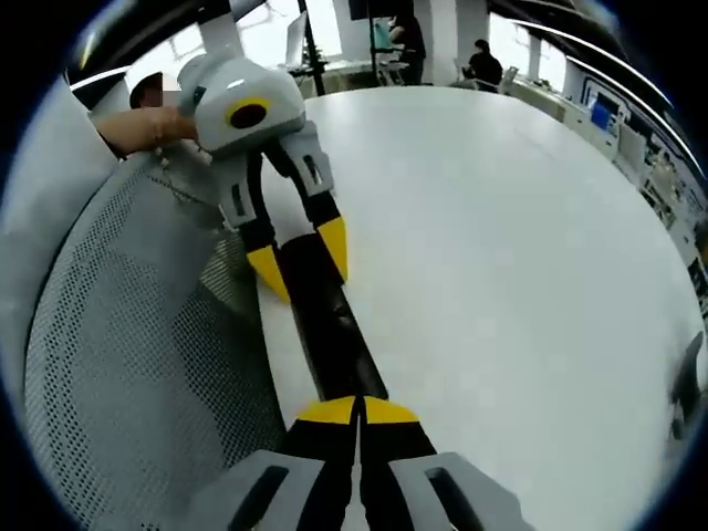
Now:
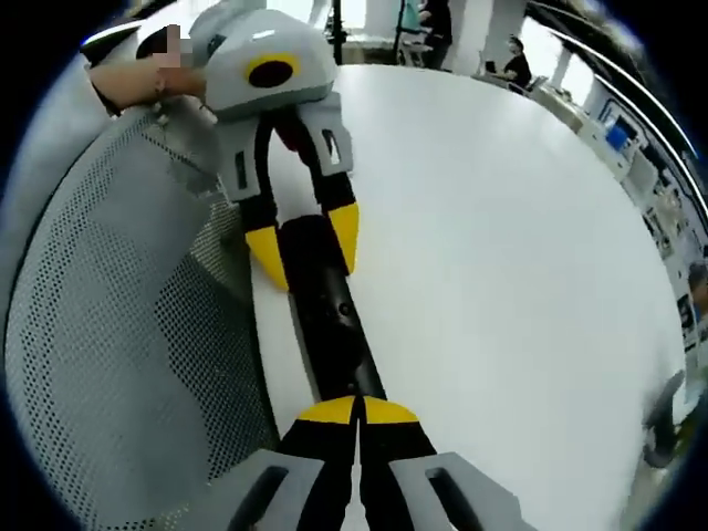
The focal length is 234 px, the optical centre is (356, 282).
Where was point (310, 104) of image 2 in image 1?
[290, 135]
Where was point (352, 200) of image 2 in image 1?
[337, 215]
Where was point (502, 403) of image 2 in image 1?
[513, 388]
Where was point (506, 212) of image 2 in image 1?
[493, 205]
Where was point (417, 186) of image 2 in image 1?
[404, 194]
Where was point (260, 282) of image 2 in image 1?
[265, 297]
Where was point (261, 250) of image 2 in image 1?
[262, 267]
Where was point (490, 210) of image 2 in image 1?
[477, 205]
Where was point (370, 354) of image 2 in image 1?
[369, 355]
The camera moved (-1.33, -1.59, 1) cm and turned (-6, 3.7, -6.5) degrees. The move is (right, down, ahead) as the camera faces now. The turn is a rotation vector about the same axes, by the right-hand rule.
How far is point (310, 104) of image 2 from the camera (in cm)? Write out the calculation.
Same point in image 1: (290, 135)
Lens distortion: too large to triangulate
Estimated depth ≈ 11.7 cm
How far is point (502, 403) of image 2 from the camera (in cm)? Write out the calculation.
Same point in image 1: (513, 388)
Lens distortion: too large to triangulate
Estimated depth ≈ 13.0 cm
